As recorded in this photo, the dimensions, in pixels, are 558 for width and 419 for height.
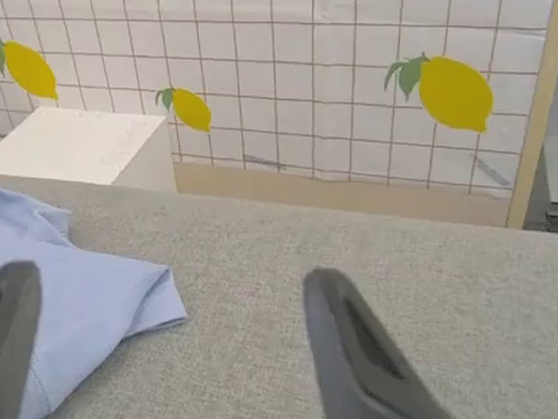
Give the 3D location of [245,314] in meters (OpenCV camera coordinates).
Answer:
(-0.015, 0.046, 0.292)

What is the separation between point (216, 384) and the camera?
0.860 ft

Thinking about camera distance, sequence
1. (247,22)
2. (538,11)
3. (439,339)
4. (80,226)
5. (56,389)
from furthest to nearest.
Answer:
(247,22) > (538,11) > (80,226) > (439,339) > (56,389)

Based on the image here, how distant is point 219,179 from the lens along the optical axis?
0.914 m

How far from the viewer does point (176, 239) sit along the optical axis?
0.337 m

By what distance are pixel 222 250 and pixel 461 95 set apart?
1.644 feet

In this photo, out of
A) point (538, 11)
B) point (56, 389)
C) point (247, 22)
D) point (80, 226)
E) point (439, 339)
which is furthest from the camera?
point (247, 22)

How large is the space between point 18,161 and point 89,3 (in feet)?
0.715

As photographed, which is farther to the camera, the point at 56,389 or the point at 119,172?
the point at 119,172

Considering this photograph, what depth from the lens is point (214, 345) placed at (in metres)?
0.277

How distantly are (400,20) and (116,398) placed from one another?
1.886ft

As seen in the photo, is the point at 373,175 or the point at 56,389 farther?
the point at 373,175

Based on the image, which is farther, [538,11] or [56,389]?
[538,11]

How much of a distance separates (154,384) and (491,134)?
1.970ft

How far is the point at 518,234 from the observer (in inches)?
13.67

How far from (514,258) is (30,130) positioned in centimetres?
71.5

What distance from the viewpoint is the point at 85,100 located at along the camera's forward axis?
89.7cm

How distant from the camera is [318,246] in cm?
33.2

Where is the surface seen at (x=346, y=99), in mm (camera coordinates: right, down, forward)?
(74, -126, 797)

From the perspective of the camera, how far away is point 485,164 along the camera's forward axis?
79.7cm

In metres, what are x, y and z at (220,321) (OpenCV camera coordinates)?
(-0.025, 0.048, 0.288)

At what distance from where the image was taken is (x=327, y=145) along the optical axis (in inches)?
32.96

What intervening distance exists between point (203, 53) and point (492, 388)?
624 mm
